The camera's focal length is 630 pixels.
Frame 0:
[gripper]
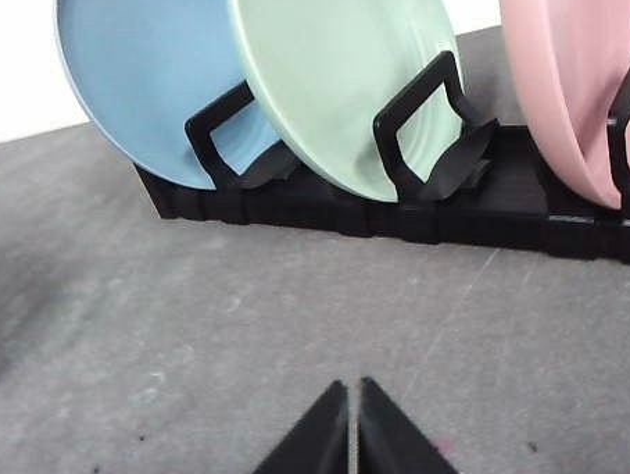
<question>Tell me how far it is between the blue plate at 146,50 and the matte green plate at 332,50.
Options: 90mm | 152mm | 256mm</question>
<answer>152mm</answer>
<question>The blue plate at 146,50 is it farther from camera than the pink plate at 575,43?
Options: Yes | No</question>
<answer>Yes</answer>
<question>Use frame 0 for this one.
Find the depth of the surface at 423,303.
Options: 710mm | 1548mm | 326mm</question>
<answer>326mm</answer>
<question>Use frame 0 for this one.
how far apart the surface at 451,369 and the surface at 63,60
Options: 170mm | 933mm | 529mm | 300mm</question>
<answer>300mm</answer>
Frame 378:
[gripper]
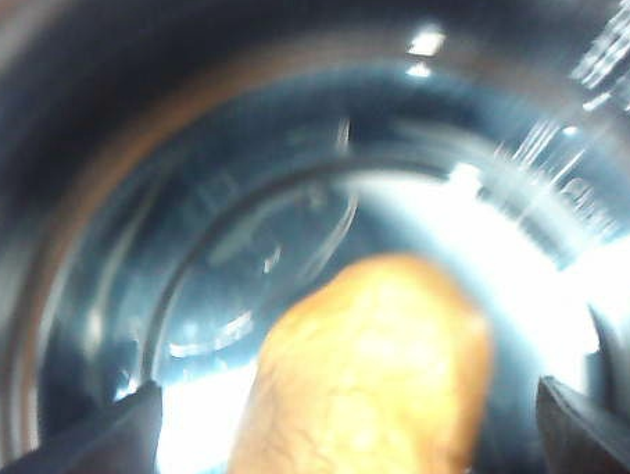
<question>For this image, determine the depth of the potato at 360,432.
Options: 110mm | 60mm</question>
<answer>110mm</answer>
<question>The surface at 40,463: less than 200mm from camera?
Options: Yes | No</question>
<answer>Yes</answer>
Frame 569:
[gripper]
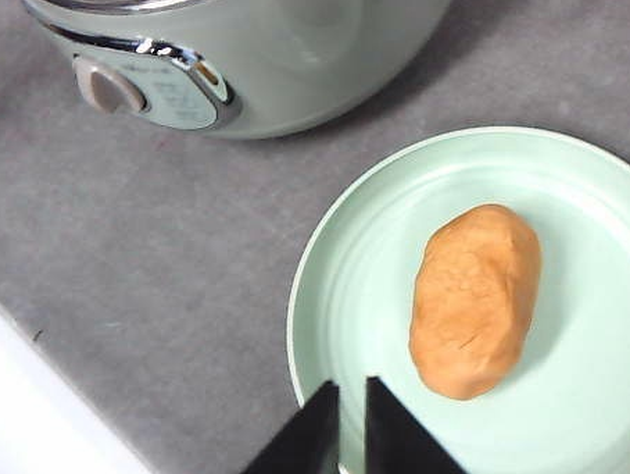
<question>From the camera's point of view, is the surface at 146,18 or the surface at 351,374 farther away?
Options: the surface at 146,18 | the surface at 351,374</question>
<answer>the surface at 351,374</answer>
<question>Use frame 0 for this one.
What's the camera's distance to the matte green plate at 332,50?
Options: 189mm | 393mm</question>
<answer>393mm</answer>
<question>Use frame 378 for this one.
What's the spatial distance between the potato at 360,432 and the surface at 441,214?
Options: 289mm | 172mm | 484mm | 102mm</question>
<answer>102mm</answer>
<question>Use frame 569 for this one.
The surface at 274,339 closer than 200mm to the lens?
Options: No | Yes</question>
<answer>No</answer>
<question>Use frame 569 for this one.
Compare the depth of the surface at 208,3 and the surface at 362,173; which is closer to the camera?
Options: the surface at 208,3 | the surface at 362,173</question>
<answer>the surface at 208,3</answer>
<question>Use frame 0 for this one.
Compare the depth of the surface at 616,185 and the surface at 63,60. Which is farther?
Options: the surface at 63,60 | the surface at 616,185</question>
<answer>the surface at 63,60</answer>
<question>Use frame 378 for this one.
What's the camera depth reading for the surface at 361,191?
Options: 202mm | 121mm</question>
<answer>202mm</answer>
